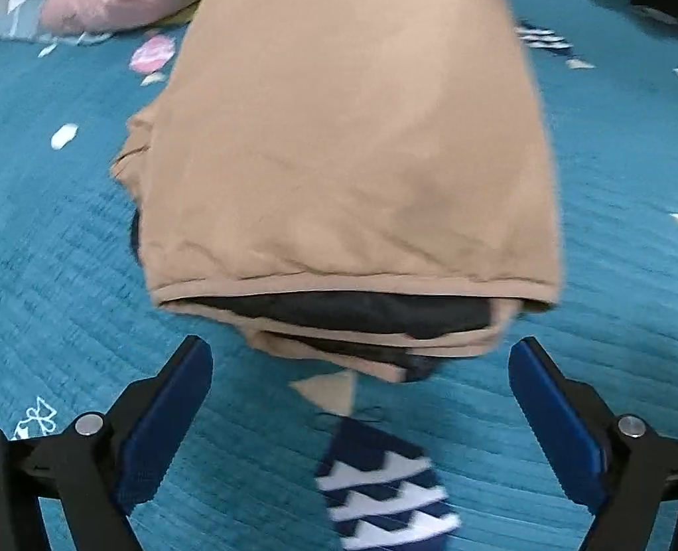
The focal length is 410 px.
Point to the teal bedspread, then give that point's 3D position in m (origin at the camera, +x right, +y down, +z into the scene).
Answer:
[658, 301], at (0.242, 0.027, 0.241)

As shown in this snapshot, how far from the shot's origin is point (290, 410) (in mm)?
235

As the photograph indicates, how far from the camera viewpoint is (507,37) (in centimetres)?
23.6

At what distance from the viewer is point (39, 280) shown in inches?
11.48

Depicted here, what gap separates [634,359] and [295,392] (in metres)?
0.23

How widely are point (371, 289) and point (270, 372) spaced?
10.4 cm

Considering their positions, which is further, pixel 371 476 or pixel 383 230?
pixel 371 476

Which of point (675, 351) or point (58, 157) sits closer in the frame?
point (675, 351)

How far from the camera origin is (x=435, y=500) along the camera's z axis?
0.20 meters

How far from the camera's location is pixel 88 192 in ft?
1.11

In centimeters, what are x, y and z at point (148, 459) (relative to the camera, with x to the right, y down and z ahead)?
(-4.4, 4.3, 8.0)

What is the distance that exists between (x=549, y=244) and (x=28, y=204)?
475 mm

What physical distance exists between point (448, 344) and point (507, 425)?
0.08m

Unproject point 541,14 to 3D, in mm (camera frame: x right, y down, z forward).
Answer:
(304, -384, 464)

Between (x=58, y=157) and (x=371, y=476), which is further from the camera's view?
(x=58, y=157)

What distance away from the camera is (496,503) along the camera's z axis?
196 mm

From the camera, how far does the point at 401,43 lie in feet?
0.71

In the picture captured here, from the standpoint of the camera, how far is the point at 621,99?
0.36 meters
